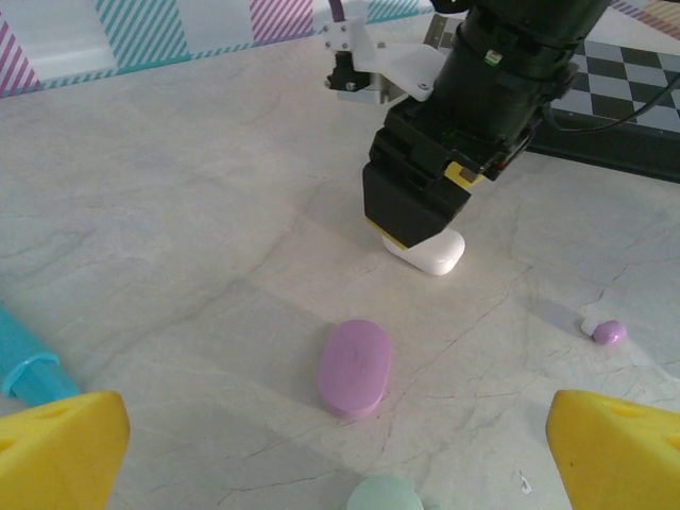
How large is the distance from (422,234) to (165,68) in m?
0.413

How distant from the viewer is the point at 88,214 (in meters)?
0.349

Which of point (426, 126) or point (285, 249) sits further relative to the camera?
point (285, 249)

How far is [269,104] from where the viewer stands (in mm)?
455

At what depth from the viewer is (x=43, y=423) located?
0.075 m

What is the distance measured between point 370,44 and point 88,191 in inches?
10.82

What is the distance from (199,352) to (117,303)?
2.96 inches

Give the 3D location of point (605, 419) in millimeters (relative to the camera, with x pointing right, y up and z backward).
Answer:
(49, -29, -74)

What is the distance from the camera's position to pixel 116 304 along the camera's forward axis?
0.974 ft

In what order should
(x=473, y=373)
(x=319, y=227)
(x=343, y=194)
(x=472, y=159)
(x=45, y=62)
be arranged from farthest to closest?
(x=45, y=62) > (x=343, y=194) > (x=319, y=227) > (x=473, y=373) > (x=472, y=159)

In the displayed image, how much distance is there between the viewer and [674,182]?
1.299ft

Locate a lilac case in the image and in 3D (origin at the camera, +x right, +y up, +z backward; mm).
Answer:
(355, 367), at (13, -66, -248)

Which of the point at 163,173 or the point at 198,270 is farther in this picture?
the point at 163,173

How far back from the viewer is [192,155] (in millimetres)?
399

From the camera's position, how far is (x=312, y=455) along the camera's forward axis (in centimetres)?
24.0

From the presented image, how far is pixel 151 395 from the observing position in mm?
258

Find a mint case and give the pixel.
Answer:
(385, 495)

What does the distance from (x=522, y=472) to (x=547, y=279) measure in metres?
0.147

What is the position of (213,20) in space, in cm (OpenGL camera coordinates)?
(-15.3, 29.7, -52.2)
